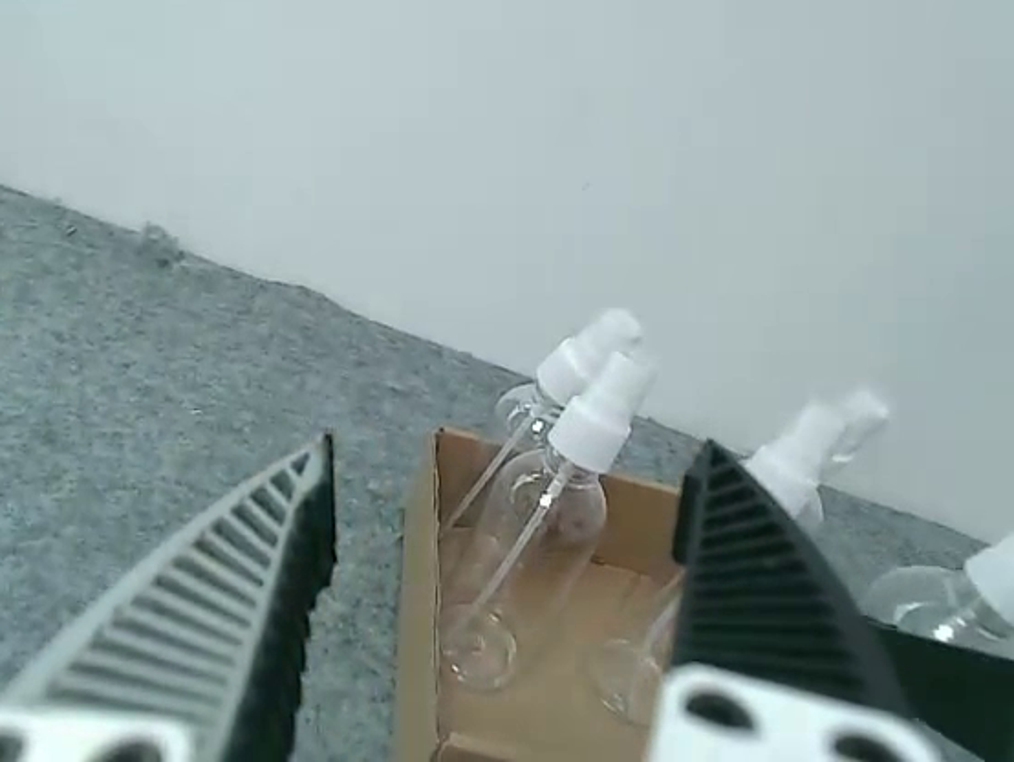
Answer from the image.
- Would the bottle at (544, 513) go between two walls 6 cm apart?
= yep
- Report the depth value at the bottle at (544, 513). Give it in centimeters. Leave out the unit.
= 28.5
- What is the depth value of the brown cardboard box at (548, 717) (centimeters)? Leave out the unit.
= 31.9
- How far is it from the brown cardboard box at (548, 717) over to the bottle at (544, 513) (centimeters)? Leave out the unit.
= 9.3
